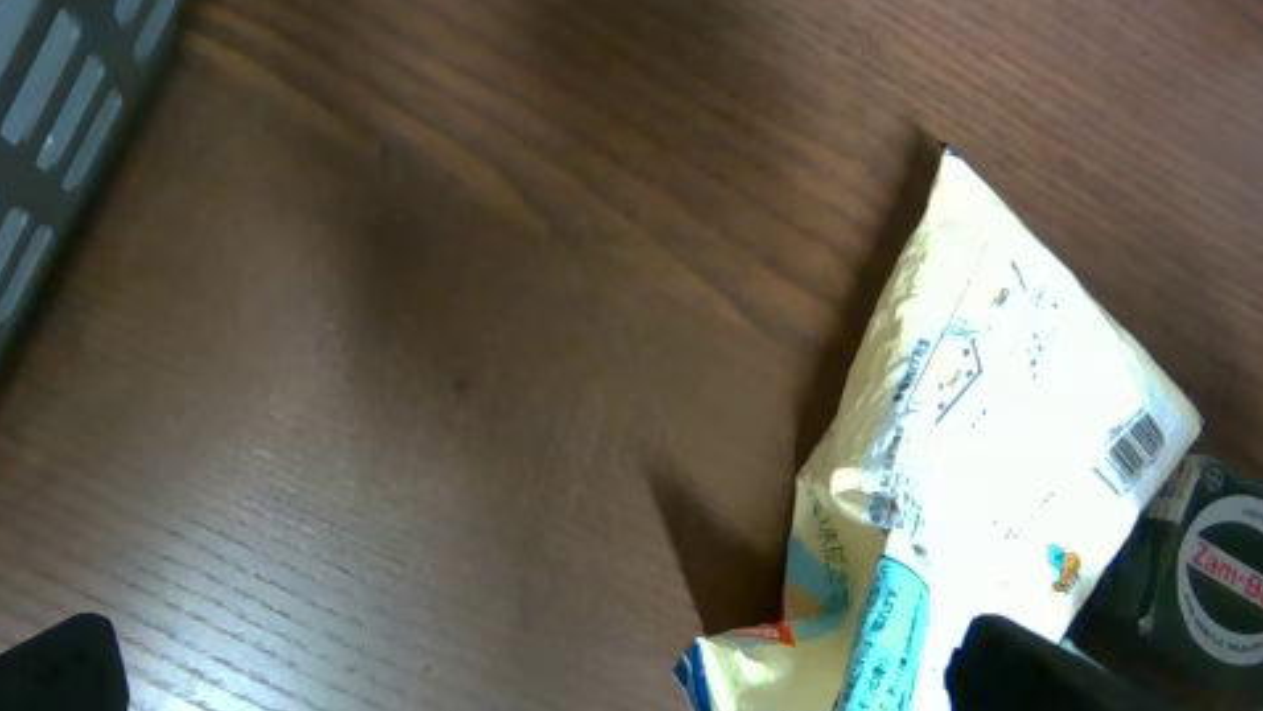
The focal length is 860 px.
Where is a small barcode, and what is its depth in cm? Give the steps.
Location: (1137, 445)
Edge pixels: (1115, 475), (1155, 423)
Apparent size = √((1155 - 1115)² + (475 - 423)²) = 66 px
Actual size ≈ 2.1 cm
Depth = focal length × actual size / apparent size = 860 × 2.1 / 66 = 27.4 cm
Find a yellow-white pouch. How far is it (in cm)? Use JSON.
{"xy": [1013, 429], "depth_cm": 24.9}
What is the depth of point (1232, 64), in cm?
32.6
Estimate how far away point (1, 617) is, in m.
0.242
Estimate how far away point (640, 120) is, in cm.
28.3
